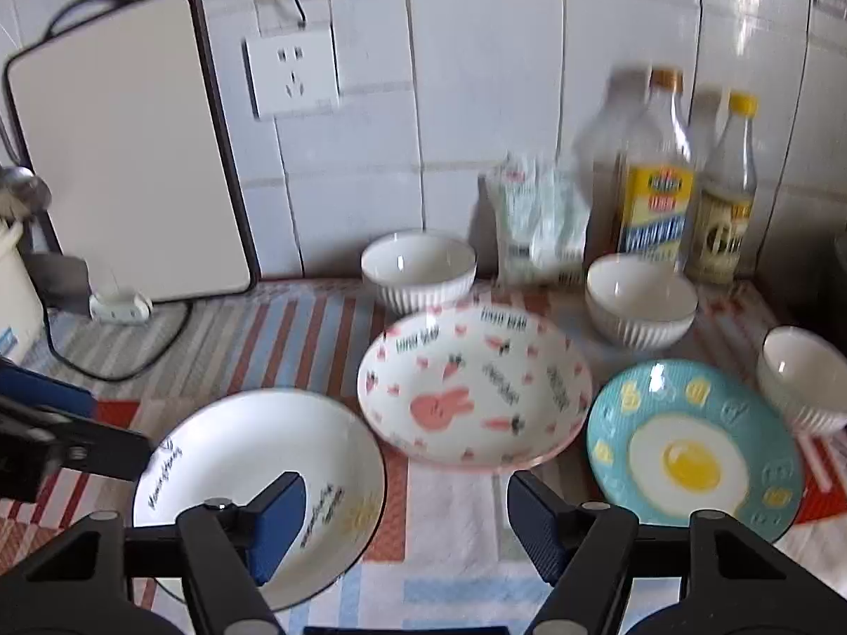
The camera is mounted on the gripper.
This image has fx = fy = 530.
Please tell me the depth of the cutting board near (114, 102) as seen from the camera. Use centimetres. 44.8
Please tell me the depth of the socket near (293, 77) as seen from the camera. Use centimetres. 46.1
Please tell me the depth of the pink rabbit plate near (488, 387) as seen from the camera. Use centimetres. 46.4
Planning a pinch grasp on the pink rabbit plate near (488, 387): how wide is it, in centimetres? 19.8
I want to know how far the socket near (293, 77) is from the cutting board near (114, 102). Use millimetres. 201
